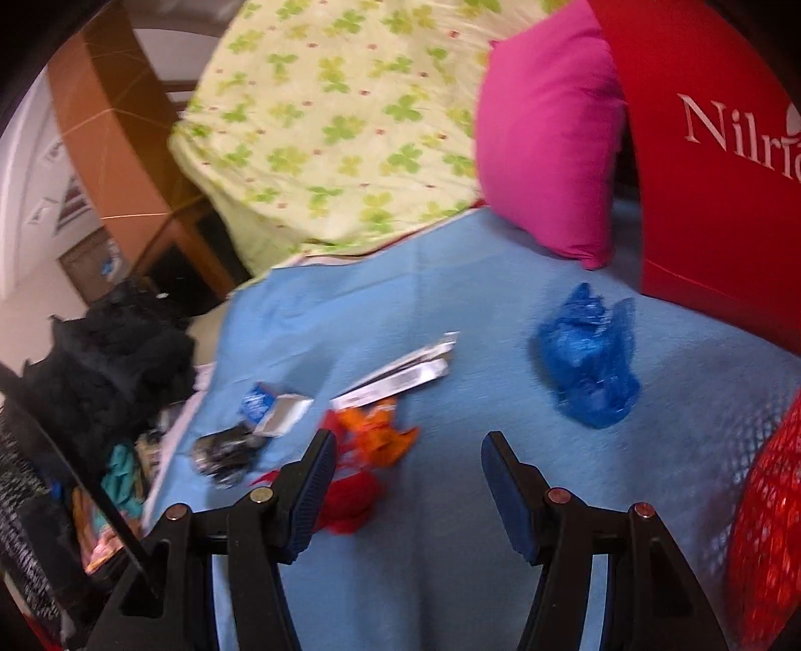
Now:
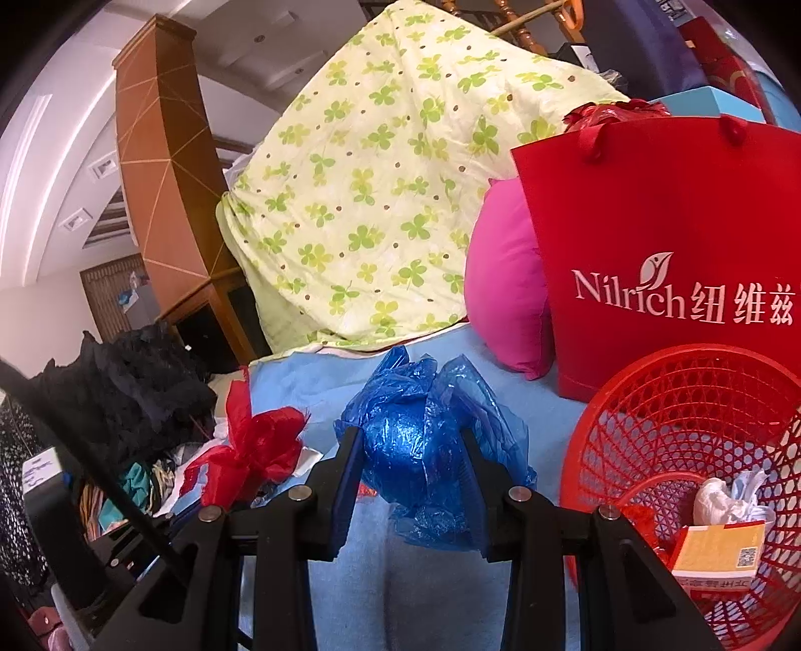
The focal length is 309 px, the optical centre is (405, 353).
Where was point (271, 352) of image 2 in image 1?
[250, 276]
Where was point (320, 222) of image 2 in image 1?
[288, 123]
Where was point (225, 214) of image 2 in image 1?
[179, 143]
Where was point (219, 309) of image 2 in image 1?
[187, 245]
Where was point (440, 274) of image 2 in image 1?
[439, 156]
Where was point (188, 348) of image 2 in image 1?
[163, 296]
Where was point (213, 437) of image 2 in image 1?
[195, 390]
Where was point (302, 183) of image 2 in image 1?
[261, 87]
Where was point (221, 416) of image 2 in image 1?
[202, 363]
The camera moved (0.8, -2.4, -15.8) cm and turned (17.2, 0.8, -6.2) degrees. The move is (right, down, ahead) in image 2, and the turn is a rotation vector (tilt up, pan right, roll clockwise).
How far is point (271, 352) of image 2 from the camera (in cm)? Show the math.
Match in image 1: (250, 276)
Lens distortion: too large to triangulate
Depth by eye ≈ 126.2 cm
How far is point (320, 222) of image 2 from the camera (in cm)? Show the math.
Match in image 1: (288, 123)
Lens distortion: too large to triangulate
Depth by eye ≈ 103.4 cm
